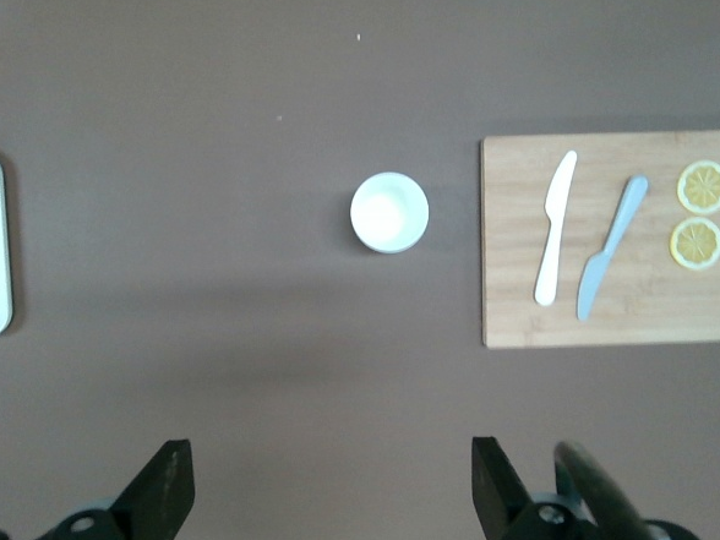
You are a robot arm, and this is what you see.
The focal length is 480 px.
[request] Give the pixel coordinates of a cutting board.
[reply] (617, 314)
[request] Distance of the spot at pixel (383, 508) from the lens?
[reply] 0.568 m
